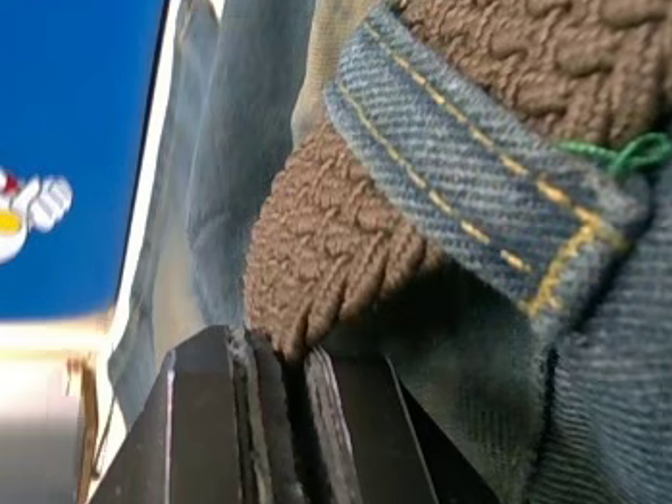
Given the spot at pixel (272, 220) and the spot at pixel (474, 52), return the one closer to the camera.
The spot at pixel (474, 52).
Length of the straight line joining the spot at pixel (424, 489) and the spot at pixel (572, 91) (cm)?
3.5cm.
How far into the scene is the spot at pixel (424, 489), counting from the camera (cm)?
6.2cm.
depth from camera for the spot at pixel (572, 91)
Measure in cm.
6.6cm.
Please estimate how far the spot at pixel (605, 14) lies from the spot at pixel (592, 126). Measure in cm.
0.9cm.
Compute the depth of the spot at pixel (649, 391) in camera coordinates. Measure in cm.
6.5cm.
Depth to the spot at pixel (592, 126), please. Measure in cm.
6.4cm.
